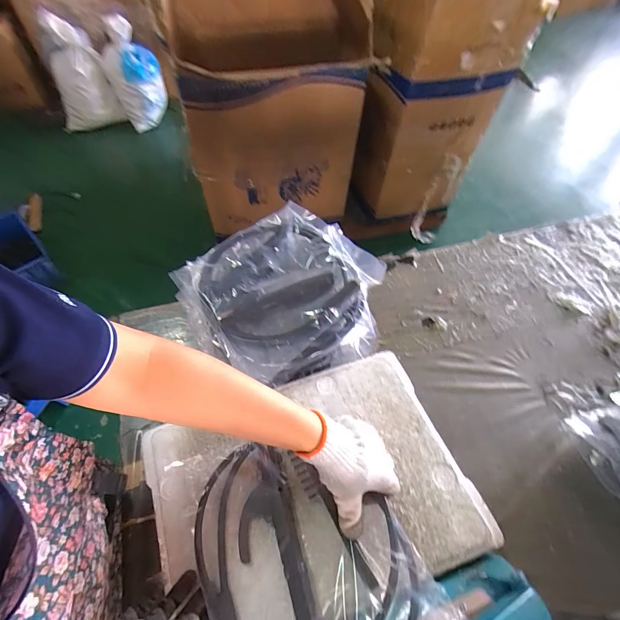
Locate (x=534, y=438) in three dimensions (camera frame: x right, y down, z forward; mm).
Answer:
(351, 205, 531)

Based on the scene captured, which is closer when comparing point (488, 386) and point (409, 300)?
point (488, 386)

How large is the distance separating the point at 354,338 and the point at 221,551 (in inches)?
14.33

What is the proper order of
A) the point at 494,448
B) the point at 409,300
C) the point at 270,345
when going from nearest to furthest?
1. the point at 270,345
2. the point at 494,448
3. the point at 409,300

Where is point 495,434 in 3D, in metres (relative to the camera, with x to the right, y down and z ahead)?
(0.294, 0.203, 0.534)

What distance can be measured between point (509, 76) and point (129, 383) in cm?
148.2

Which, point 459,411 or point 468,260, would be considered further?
point 468,260

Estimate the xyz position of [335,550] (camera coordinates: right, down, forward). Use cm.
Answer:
(2.9, 29.0, 37.4)

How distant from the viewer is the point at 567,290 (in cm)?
70.8

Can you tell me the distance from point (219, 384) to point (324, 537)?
0.245 metres

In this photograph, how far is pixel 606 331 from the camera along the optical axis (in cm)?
65.3

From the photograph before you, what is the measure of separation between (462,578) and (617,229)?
0.839 metres

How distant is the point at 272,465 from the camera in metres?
0.405

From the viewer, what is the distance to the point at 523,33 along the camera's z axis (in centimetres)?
106.6

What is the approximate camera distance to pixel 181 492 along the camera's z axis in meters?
0.392

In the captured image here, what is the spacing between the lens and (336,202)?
1527 millimetres

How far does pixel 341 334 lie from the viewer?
1.649 feet

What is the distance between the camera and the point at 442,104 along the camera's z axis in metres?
1.235

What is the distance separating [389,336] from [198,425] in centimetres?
41.4

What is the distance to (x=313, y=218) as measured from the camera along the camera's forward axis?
1.971 feet

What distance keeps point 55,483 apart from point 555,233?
0.998 meters

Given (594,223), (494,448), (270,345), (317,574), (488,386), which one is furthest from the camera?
(594,223)

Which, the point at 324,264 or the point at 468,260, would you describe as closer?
the point at 324,264
